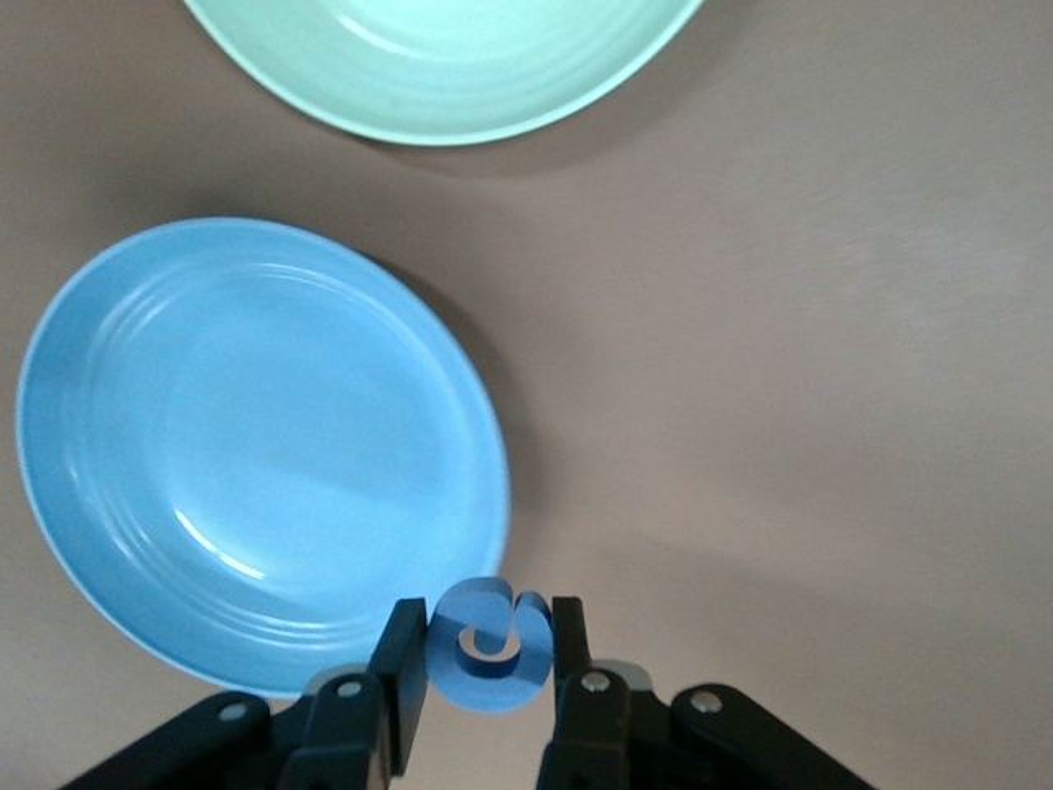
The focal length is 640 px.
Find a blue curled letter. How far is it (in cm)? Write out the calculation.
Pixel: (484, 683)
Edge pixels: (488, 578), (488, 711)
Span in the image = 711 - 578 = 133 px
True span ≈ 3.1 cm
Distance from the camera = focal length × true span / span in the image = 640 × 3.1 / 133 = 14.9 cm
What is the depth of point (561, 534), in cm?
27.7
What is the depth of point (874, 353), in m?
0.243
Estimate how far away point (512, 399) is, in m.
0.264
